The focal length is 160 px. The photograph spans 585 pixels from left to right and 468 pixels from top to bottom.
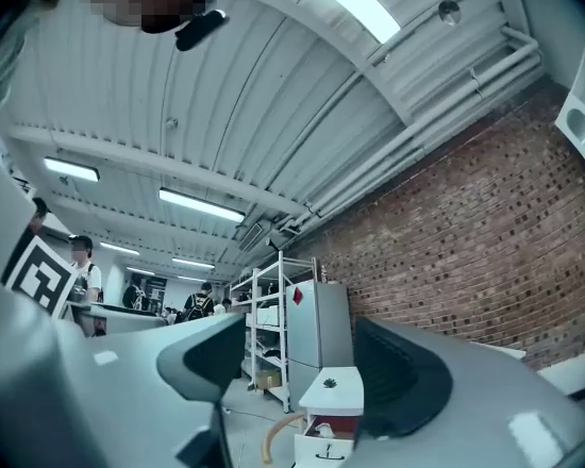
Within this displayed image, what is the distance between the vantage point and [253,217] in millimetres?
2879

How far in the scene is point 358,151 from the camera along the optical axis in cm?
169.9

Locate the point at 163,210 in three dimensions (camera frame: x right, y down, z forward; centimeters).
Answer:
(-239.9, -44.8, 253.6)

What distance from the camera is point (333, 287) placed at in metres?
1.62

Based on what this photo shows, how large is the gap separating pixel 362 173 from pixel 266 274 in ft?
6.54

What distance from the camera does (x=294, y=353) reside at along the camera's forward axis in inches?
55.74

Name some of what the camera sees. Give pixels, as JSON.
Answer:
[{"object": "drawer", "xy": [327, 449]}]

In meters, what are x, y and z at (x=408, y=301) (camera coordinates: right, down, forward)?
(1.027, 0.599, 1.169)

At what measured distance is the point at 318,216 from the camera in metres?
2.17

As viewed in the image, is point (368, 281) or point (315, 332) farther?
point (368, 281)

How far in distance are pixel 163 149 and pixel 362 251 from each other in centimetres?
263.6

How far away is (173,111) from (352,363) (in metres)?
3.12

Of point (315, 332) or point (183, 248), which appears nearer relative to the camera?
point (315, 332)

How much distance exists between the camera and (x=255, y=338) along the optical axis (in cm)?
220.3

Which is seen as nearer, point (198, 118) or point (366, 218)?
point (198, 118)

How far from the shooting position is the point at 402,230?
4.525 ft

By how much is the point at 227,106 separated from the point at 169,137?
0.78 metres

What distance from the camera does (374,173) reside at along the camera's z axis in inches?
59.82
